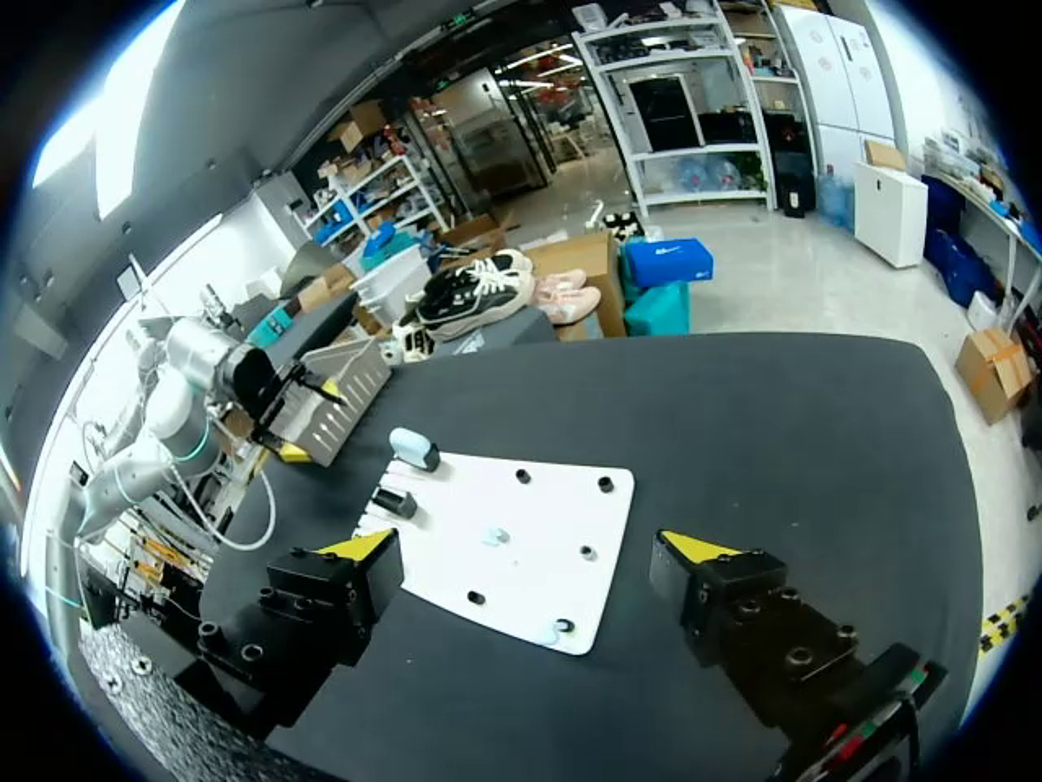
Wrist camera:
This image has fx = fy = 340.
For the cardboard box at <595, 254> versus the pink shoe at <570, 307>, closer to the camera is the pink shoe.
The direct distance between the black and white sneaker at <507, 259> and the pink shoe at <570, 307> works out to 210 mm.
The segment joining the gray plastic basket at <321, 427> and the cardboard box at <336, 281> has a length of 2078 mm.
